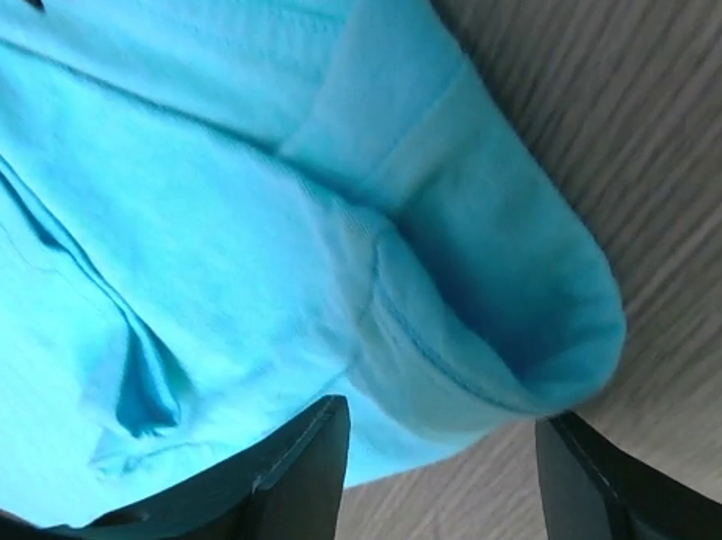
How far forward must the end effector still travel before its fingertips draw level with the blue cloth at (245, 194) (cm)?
It's 3.0 centimetres.
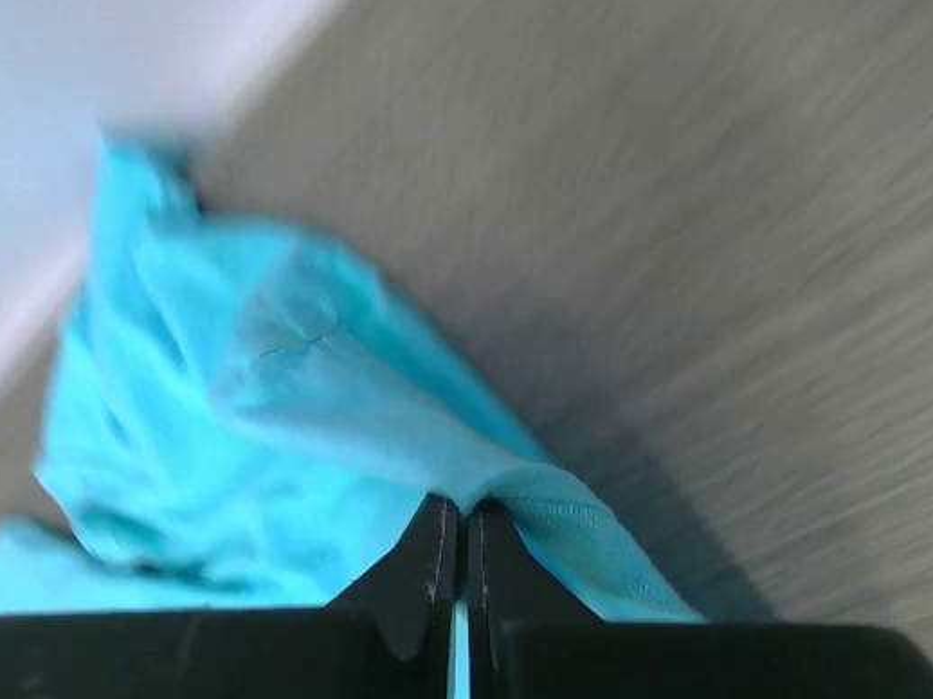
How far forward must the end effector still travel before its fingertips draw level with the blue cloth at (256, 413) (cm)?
It's 5.2 centimetres.
